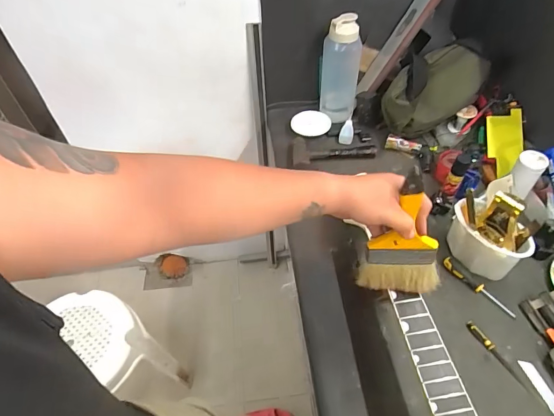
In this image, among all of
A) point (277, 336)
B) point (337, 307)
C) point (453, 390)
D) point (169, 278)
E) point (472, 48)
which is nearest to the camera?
point (453, 390)

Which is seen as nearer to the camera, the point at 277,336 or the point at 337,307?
the point at 337,307

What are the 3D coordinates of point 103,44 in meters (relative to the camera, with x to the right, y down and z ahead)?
(-0.428, -0.402, 0.920)

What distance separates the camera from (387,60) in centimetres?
92.6

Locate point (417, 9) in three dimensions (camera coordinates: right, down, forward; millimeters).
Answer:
(328, -462, 870)

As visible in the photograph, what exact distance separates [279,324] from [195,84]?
2.991 feet

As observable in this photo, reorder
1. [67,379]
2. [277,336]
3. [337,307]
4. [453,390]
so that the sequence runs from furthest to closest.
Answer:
[277,336] → [337,307] → [453,390] → [67,379]

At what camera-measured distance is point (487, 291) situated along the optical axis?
0.683 metres

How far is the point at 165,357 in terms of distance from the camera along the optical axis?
1177mm

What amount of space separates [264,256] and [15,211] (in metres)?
1.361

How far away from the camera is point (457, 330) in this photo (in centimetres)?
64.2

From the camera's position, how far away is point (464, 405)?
473 mm

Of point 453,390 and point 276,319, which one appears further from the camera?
point 276,319

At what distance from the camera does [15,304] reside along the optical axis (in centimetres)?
20.4

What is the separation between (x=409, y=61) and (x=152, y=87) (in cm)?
68.9

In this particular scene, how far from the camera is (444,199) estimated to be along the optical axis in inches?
31.80

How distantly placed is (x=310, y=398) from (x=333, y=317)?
71.3 centimetres

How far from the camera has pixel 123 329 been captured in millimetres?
986

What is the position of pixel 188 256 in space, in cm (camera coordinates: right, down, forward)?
(-37.2, 20.2, 156.2)

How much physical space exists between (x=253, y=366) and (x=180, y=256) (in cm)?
54.9

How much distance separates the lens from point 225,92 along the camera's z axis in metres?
1.071

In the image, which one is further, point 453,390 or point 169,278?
point 169,278

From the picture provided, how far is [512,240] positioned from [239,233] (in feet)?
1.681
